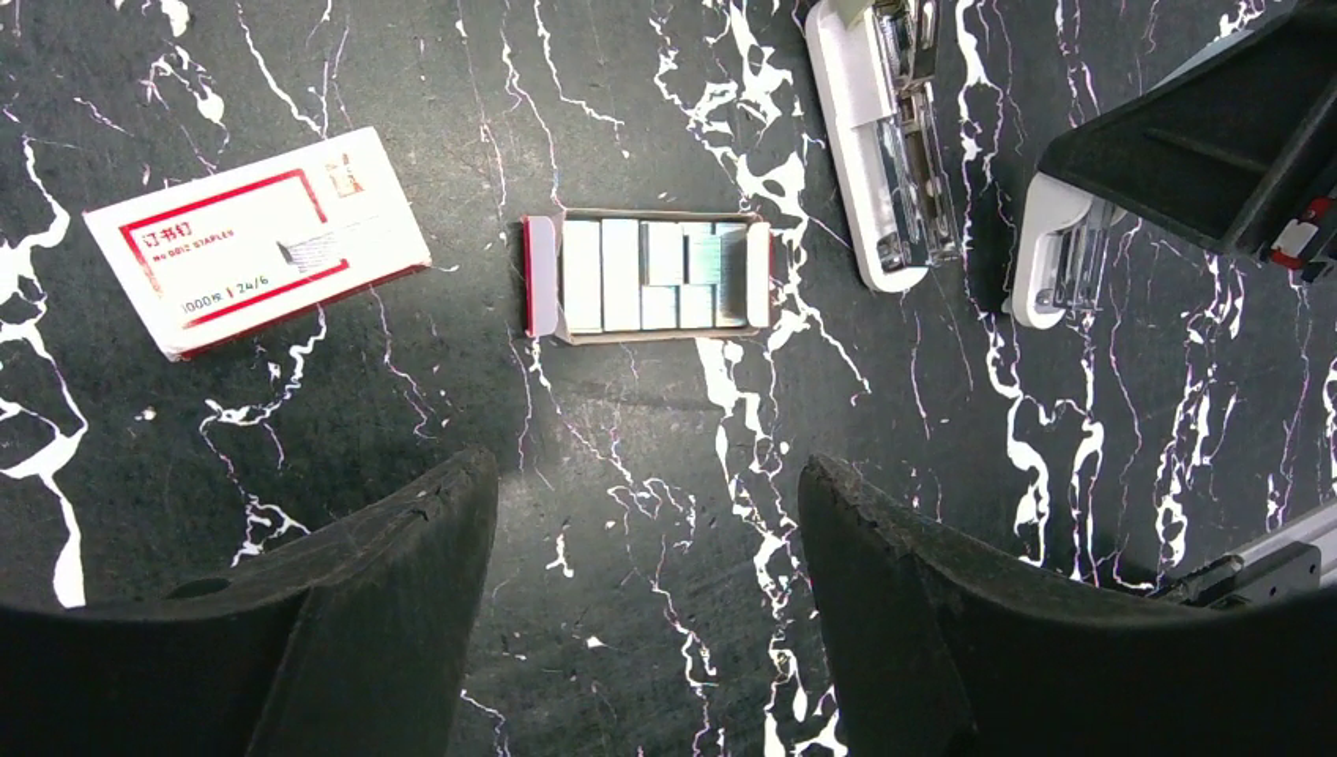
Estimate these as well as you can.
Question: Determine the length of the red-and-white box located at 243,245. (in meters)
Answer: ~0.068 m.

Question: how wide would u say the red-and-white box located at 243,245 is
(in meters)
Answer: ~0.037 m.

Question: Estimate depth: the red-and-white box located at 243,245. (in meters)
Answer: ~0.167 m.

